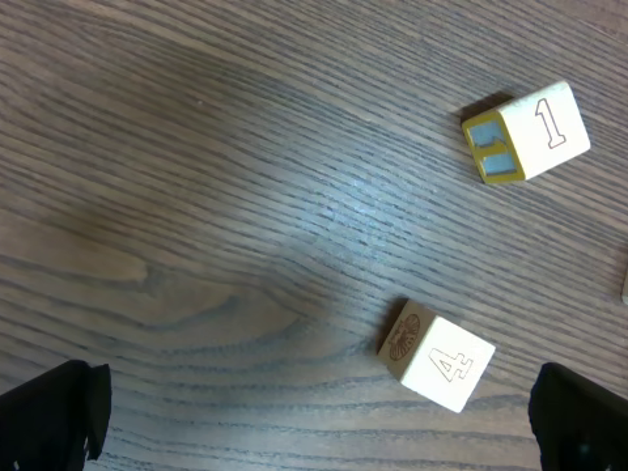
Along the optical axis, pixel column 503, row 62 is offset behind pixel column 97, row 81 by 3 cm.
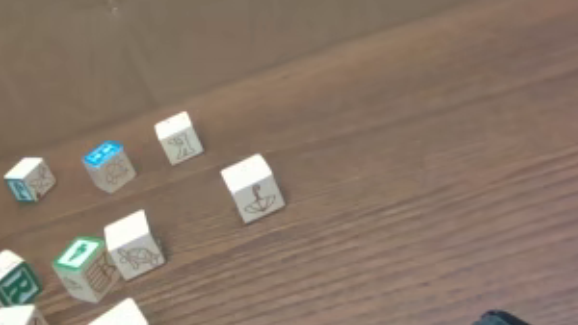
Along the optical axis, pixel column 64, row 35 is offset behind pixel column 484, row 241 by 24 cm.
